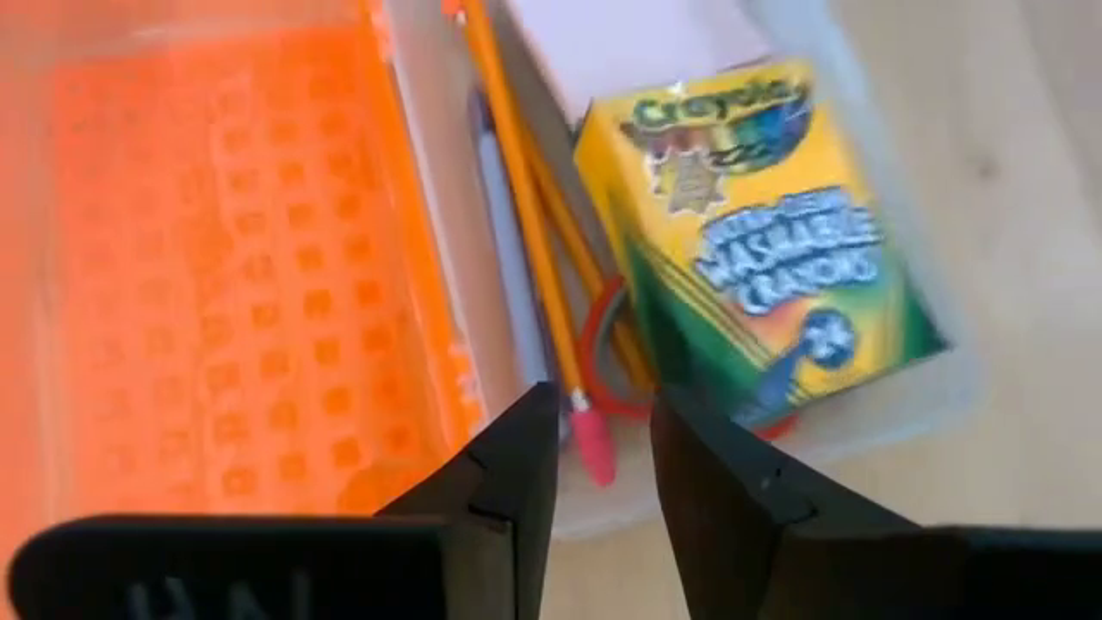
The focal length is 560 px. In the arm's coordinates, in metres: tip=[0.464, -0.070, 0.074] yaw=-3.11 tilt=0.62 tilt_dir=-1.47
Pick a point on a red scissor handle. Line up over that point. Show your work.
Red scissor handle: pixel (603, 345)
Spot straight below the gripper: (599, 435)
Gap right in the picture ≈ 0.001 m
Gap up in the picture ≈ 0.026 m
Picture right, in the arm's axes = (cos(yaw), sin(yaw)) = (cos(-3.11), sin(-3.11)) = (-1.000, -0.032)
Picture up, in the arm's axes = (-sin(yaw), cos(yaw)) = (0.032, -1.000)
Move = gap right × picture right + gap up × picture up = 0.001 × (-1.000, -0.032) + 0.026 × (0.032, -1.000) = (0.000, -0.026) m
New position = tip + move = (0.464, -0.070) + (0.000, -0.026) = (0.464, -0.096) m
Distance to move = √(0.000² + (-0.026)²) = 0.026 m
Lined up before the move (within 0.02 m)? 0.026 ≥ 0.02, so no
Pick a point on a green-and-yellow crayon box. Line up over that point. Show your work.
Green-and-yellow crayon box: pixel (758, 241)
Spot straight below the gripper: (599, 435)
Gap right in the picture ≈ 0.039 m
Gap up in the picture ≈ 0.044 m
Picture right, in the arm's axes = (cos(yaw), sin(yaw)) = (cos(-3.11), sin(-3.11)) = (-1.000, -0.032)
Picture up, in the arm's axes = (-sin(yaw), cos(yaw)) = (0.032, -1.000)
Move = gap right × picture right + gap up × picture up = 0.039 × (-1.000, -0.032) + 0.044 × (0.032, -1.000) = (-0.038, -0.045) m
New position = tip + move = (0.464, -0.070) + (-0.038, -0.045) = (0.426, -0.115) m
Distance to move = √((-0.038)² + (-0.045)²) = 0.059 m
Lined up before the move (within 0.02 m)? 0.059 ≥ 0.02, so no
